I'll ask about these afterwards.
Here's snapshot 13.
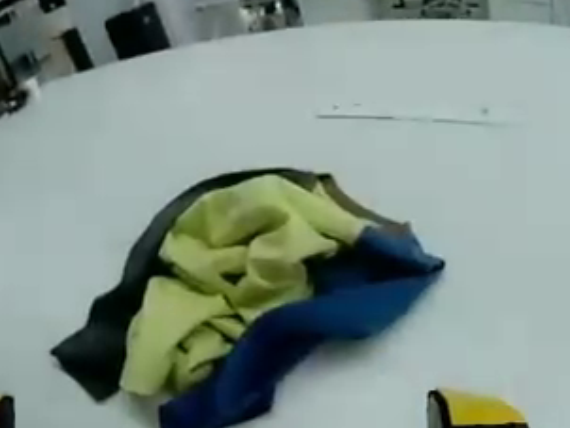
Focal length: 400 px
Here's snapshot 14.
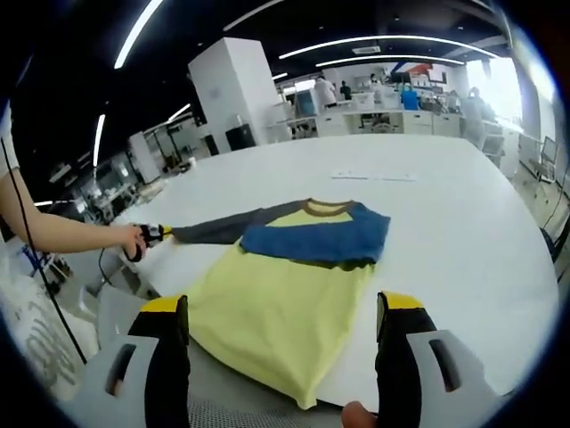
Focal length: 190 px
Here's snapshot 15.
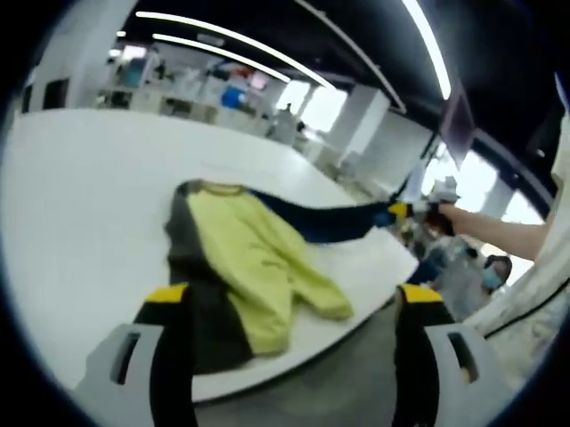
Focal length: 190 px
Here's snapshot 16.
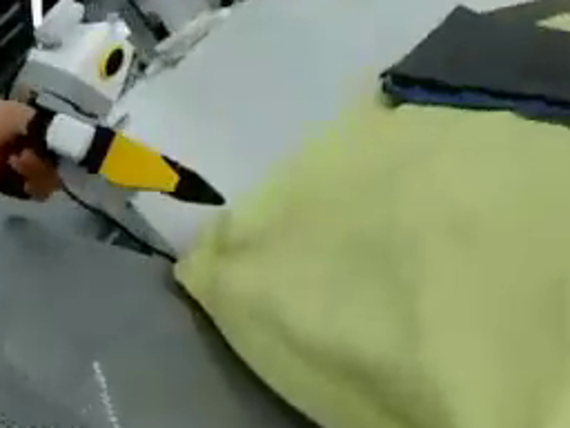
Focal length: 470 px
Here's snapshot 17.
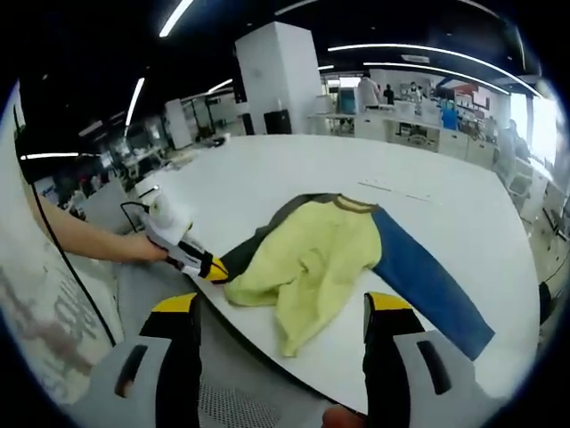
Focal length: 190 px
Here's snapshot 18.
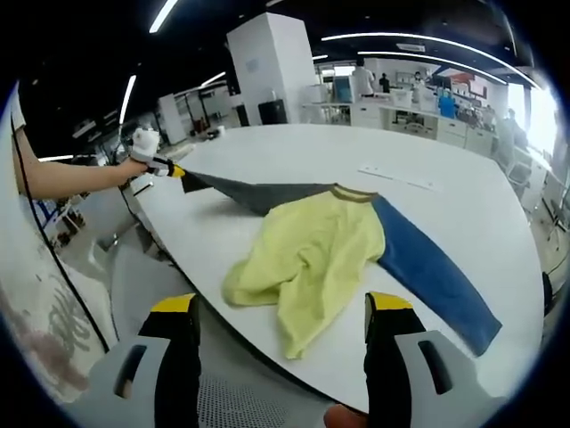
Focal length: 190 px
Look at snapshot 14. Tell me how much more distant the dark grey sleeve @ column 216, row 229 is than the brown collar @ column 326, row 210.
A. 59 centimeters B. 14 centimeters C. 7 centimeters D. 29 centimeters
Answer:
C
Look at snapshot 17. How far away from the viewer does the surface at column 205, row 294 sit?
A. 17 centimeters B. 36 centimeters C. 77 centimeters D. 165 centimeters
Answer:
B
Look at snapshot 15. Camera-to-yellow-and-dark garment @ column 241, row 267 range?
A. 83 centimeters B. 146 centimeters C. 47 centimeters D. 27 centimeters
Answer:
D
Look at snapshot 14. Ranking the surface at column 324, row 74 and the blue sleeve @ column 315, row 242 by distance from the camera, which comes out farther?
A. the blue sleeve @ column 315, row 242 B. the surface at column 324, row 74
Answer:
B
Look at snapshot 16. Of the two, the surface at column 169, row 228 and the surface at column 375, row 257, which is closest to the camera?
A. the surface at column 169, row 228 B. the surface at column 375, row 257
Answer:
B
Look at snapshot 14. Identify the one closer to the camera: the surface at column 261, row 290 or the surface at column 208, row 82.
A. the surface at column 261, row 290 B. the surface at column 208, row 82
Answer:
A
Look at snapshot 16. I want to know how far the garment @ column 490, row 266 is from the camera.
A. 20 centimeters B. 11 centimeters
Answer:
A
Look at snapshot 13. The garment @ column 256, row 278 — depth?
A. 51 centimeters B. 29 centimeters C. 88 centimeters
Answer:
B
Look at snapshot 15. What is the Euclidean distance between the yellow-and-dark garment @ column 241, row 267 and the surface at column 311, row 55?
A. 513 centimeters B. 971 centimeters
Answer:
A
